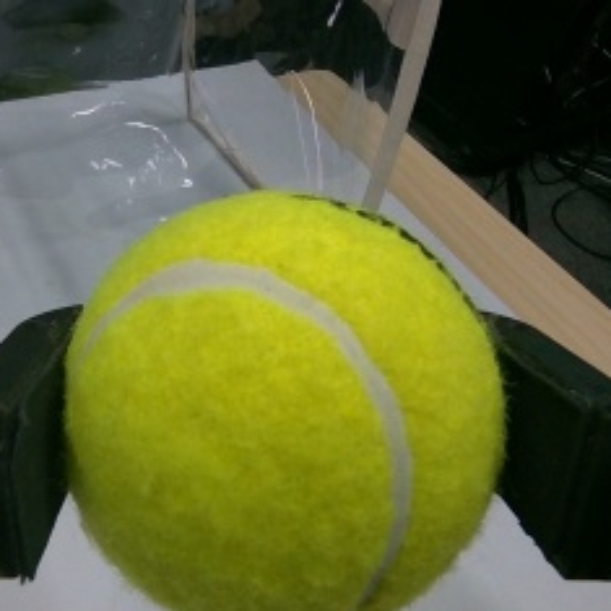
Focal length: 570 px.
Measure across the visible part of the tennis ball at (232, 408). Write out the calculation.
True size ≈ 5.7 cm
Edge pixels: (68, 408), (503, 408)
Apparent size = 503 - 68 = 435 px
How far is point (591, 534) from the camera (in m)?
0.07
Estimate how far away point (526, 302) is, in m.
0.41
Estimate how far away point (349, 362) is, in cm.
6.4
